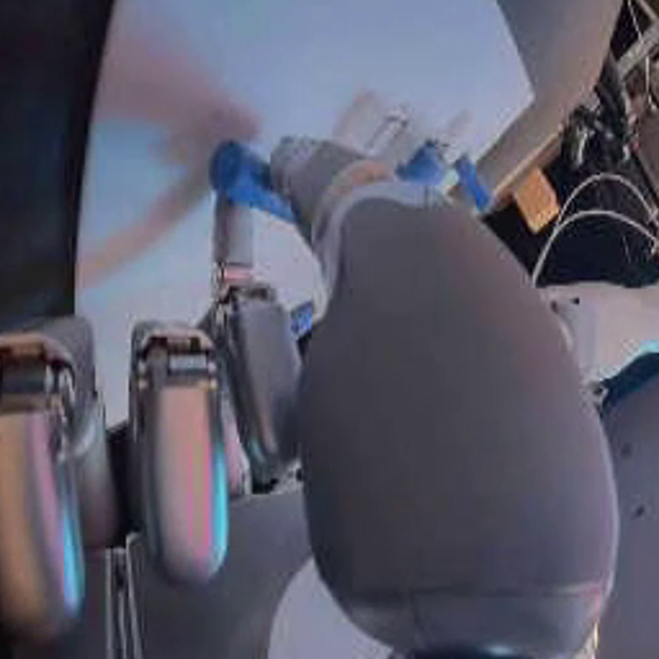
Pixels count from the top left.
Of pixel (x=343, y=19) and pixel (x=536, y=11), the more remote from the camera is pixel (x=536, y=11).
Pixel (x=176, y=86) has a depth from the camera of 7.9 cm.
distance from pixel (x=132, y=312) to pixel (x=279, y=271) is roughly 11.2 cm
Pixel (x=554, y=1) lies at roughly 16.3 cm from the camera.
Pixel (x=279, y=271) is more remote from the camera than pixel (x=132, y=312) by 8.8 cm.
